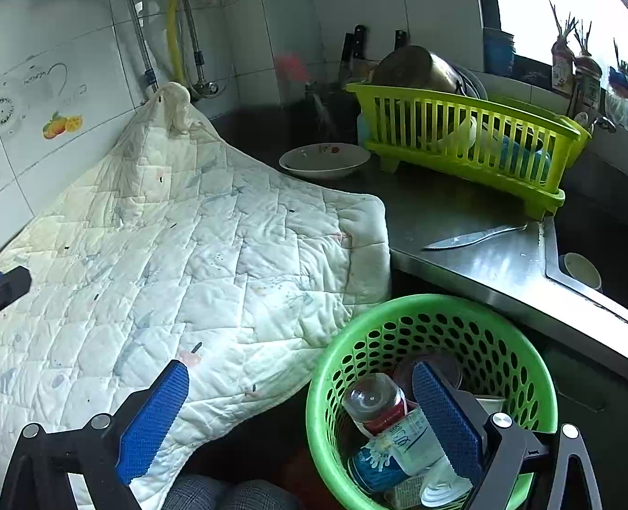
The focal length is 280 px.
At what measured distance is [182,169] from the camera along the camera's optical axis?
21.54 inches

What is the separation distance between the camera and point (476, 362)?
31.6 cm

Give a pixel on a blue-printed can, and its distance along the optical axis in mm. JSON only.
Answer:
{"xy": [380, 468], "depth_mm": 217}

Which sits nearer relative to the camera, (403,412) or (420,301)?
(403,412)

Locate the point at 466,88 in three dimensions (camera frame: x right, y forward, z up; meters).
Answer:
(0.283, 0.405, 0.314)

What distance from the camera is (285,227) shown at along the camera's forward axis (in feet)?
1.284

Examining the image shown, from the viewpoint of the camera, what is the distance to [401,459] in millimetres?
215

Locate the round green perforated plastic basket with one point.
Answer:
[331, 438]

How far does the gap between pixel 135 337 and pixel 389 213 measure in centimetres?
37.6

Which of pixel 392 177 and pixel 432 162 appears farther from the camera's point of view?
pixel 392 177

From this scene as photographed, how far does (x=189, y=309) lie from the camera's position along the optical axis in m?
0.288

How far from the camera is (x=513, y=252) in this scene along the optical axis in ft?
1.063

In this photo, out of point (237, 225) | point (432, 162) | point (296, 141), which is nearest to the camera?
point (237, 225)

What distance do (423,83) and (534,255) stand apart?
0.319 metres

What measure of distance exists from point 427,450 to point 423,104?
479 mm

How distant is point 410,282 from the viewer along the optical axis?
35.5 centimetres

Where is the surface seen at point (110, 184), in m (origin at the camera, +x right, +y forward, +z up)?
(-0.432, 0.485, 0.164)

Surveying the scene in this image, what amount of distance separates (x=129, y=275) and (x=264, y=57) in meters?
0.628

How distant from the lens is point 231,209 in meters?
0.456
